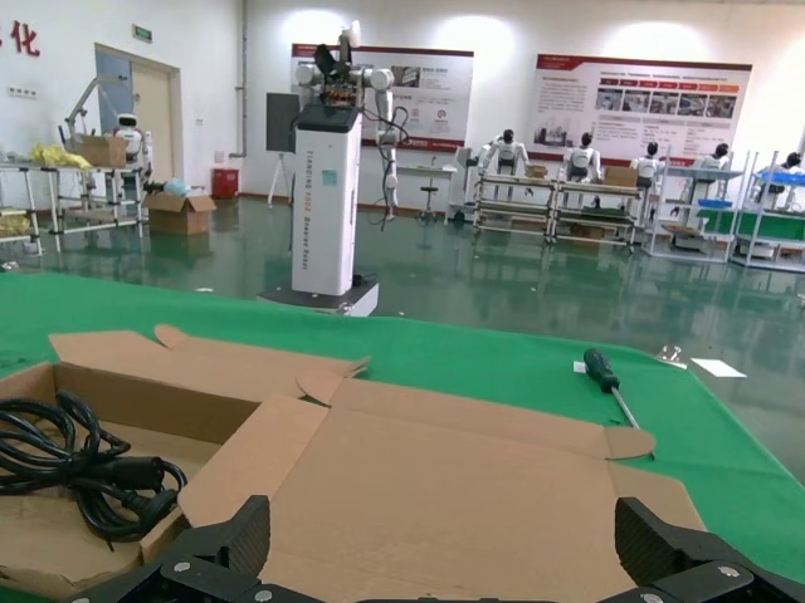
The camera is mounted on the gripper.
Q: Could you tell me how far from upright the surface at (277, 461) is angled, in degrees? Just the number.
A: 68
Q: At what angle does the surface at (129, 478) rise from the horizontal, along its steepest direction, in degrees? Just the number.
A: 68
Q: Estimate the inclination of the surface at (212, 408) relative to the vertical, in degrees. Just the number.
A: 5
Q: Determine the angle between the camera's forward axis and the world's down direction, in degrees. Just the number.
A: 72
